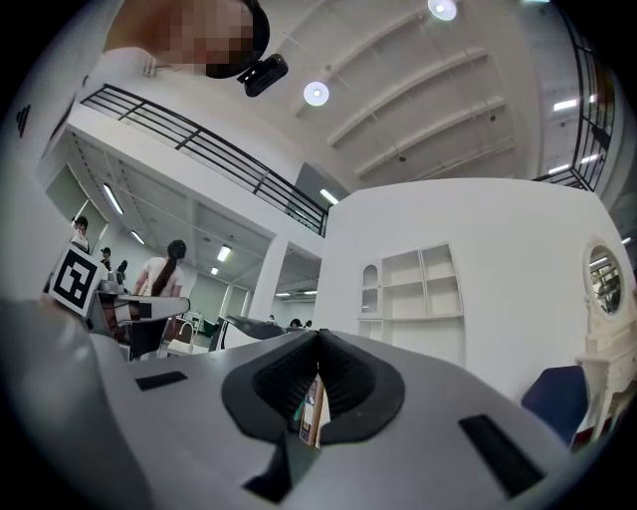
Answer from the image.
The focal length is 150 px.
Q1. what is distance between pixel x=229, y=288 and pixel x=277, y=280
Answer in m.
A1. 5.4 meters

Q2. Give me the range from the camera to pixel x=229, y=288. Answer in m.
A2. 6.1 meters

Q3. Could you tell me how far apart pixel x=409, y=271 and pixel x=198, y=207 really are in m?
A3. 3.4 meters

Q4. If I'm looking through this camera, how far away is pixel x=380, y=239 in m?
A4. 1.9 meters

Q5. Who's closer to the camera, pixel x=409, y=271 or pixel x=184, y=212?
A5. pixel x=409, y=271

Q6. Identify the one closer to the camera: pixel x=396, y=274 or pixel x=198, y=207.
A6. pixel x=396, y=274

